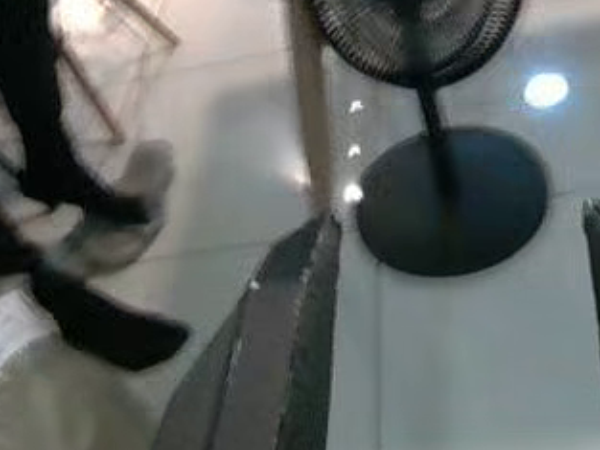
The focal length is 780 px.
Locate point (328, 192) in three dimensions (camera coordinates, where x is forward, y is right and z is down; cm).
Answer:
(110.4, 4.1, -4.8)

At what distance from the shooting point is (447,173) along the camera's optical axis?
1170 millimetres

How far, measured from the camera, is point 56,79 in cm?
121.0

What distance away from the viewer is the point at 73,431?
0.76 metres

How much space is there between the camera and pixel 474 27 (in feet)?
2.97

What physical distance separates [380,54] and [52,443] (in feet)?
1.72

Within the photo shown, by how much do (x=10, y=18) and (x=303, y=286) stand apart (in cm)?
111.7

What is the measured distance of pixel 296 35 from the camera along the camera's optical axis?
938 mm

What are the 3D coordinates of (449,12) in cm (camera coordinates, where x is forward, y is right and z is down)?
(90.1, 17.8, -25.5)

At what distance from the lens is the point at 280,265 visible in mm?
102

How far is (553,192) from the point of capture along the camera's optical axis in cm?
115.3

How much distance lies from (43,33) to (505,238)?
72.5 cm

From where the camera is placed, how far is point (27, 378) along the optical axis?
78.0cm

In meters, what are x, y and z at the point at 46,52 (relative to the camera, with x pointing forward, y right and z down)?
(1.165, -0.365, -0.254)

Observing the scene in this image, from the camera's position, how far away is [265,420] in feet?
0.24
